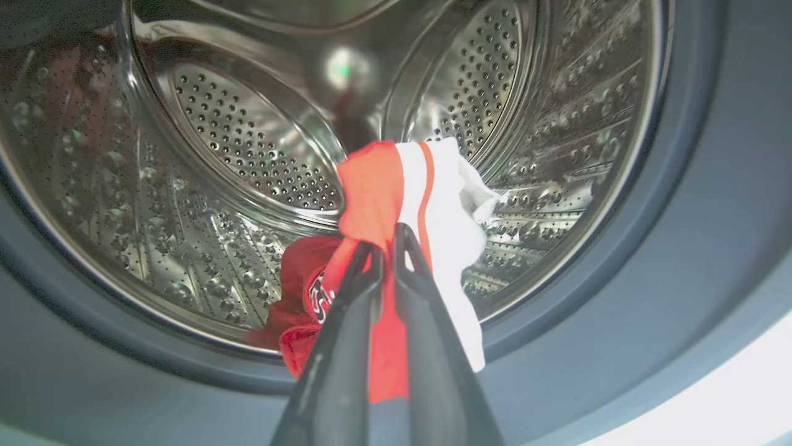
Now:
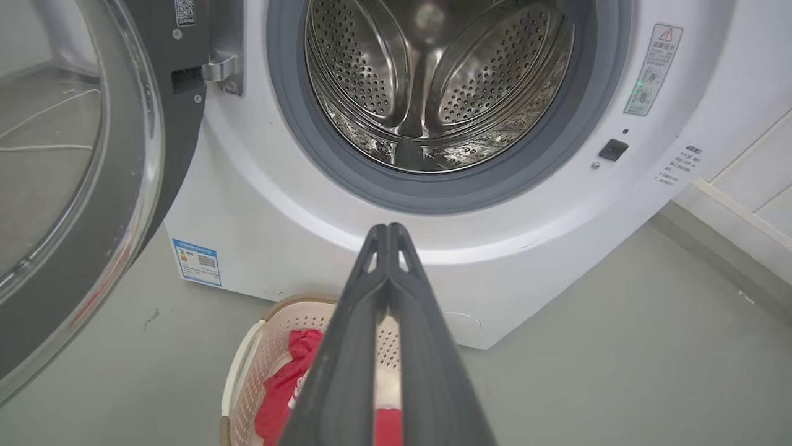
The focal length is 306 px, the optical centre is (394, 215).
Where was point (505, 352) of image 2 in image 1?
out of view
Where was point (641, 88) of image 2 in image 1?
out of view
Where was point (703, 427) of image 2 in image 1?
out of view
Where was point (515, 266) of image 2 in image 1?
out of view
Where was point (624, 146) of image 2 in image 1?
out of view
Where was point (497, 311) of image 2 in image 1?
out of view
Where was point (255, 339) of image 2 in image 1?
out of view
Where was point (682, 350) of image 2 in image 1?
out of view
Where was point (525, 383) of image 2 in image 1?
out of view
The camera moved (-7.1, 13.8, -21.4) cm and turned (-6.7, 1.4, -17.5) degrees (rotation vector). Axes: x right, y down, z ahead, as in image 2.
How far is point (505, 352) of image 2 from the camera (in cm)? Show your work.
Match in image 1: out of view, so can't triangulate
Depth by eye ≈ 66.9 cm
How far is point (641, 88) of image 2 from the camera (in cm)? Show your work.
Match in image 1: out of view, so can't triangulate
Depth by eye ≈ 28.6 cm
